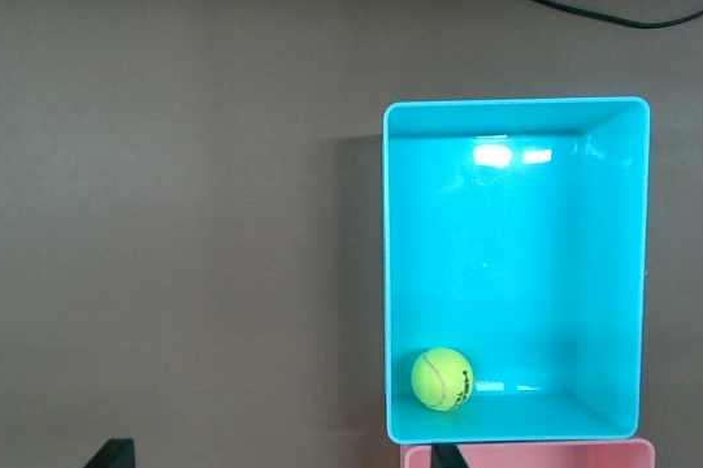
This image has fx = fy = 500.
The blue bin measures 24.9 centimetres across.
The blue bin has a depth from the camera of 55.6 centimetres.
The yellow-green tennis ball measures 6.2 centimetres across.
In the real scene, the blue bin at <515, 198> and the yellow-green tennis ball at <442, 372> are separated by 21.0 centimetres, point to point.
